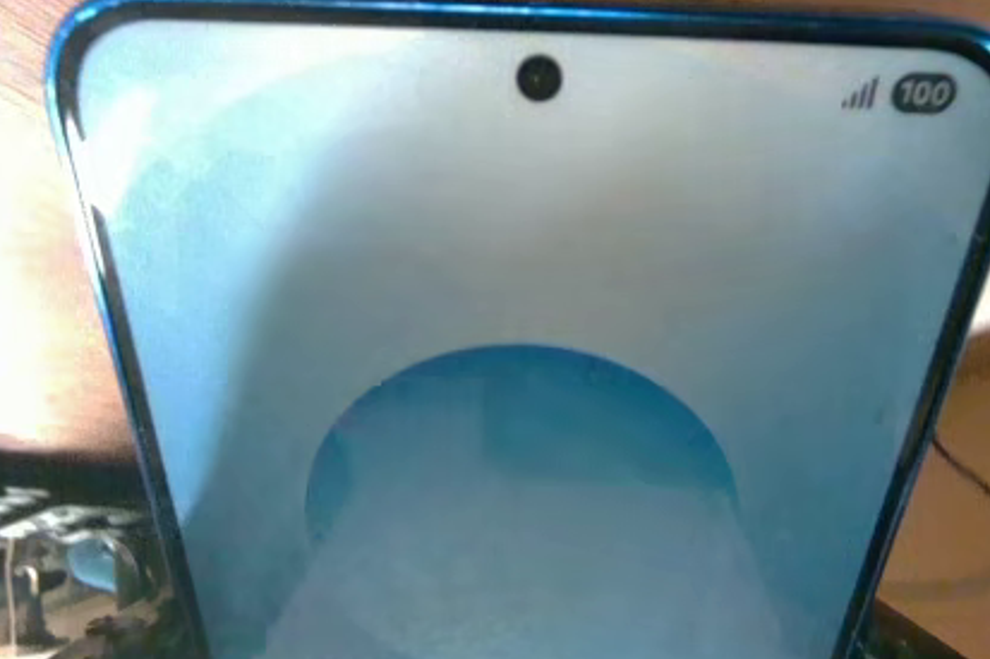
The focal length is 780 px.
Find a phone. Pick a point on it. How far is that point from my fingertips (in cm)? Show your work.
Where the fingertips would meet: at (528, 634), depth ≈ 9.5 cm
Phone: at (538, 257), depth ≈ 6.4 cm
Ahead = object depth − fingertip depth = 6.4 − 9.5 = -3.1 cm
Right of the fingertips ≈ 0.1 cm
Down from the fingertips ≈ -4.2 cm
Distance = √(ahead² + right² + down²) = √((-3.1)² + 0.1² + (-4.2)²) = 5.2 cm
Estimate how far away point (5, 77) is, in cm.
19.2
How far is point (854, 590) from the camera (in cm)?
8.1
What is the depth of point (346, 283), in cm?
6.5
